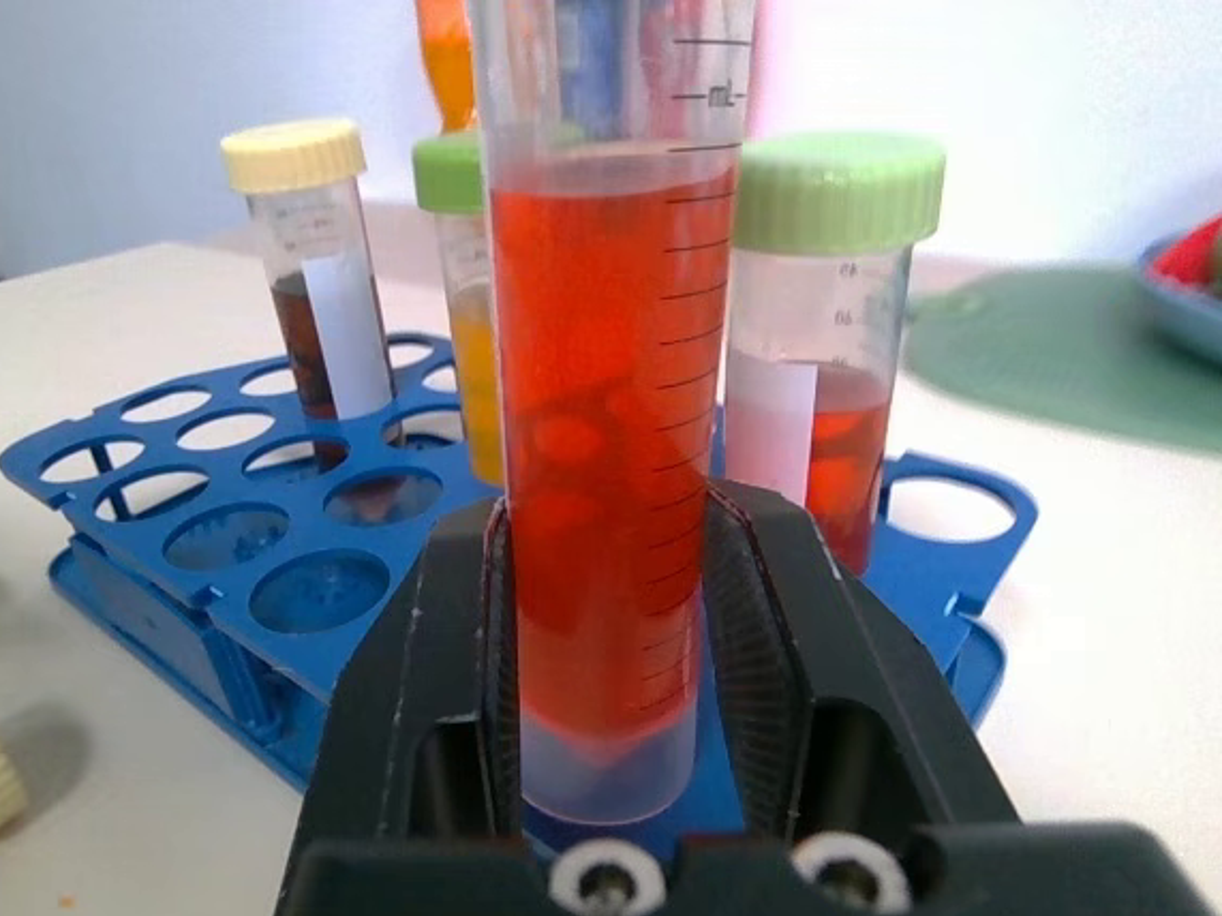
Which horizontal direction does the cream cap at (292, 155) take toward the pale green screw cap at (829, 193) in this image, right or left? right
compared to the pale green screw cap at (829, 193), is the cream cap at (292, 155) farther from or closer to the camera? farther
